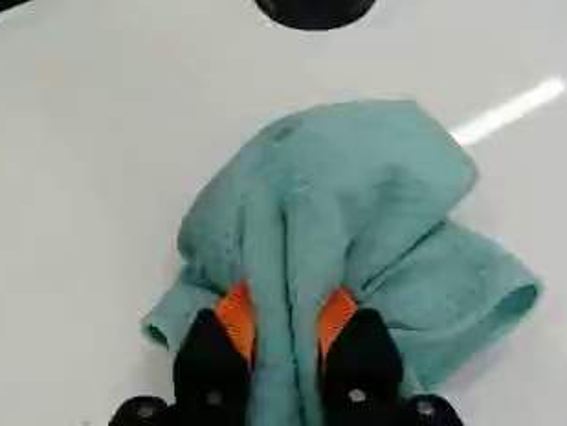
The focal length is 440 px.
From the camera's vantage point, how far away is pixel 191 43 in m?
0.296

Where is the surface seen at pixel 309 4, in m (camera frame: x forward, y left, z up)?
(0.310, -0.018, 0.146)

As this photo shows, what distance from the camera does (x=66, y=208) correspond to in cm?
24.0

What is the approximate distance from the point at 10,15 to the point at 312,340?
0.321 m

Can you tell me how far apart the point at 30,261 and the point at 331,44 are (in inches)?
8.81

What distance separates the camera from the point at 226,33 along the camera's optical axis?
0.300 metres

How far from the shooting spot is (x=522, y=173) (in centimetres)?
24.8

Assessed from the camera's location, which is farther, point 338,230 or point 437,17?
point 437,17

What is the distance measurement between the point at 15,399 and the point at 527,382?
0.233m

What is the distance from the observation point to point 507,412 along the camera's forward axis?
7.55 inches

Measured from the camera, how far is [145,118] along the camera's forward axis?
0.268 m

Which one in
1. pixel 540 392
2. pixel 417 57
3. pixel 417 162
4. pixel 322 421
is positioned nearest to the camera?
pixel 322 421

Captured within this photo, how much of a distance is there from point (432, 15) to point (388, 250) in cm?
21.7

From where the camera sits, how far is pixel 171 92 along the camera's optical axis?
10.89 inches

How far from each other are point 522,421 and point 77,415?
197 millimetres

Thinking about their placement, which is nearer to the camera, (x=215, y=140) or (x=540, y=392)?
(x=540, y=392)

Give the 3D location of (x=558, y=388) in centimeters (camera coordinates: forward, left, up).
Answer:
(19.6, -12.6, -8.0)

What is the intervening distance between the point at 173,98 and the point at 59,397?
17.7 centimetres

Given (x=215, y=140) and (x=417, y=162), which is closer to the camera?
(x=417, y=162)

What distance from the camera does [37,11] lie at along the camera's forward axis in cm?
31.0

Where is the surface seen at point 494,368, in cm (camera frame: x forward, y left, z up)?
(20.0, -9.8, -7.2)

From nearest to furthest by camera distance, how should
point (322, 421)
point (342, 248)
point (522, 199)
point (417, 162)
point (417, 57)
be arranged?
point (322, 421) → point (342, 248) → point (417, 162) → point (522, 199) → point (417, 57)

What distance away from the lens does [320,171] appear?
161 mm
